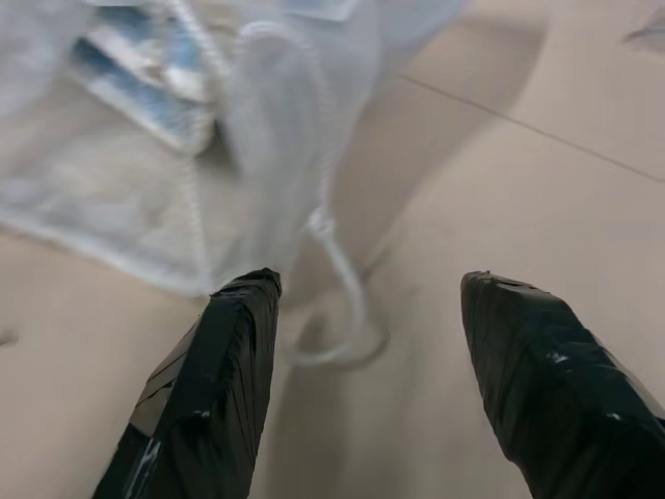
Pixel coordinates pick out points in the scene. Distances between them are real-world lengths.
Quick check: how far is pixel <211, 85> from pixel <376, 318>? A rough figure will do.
About 81 mm.
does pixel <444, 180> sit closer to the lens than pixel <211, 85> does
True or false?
false
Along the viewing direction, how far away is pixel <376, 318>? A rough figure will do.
Maybe 122 mm.
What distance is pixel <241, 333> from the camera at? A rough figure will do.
Its depth is about 68 mm.
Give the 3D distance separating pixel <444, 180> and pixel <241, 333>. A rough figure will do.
roughly 120 mm
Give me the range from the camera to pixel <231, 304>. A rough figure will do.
The camera is 73 mm from pixel <231, 304>.
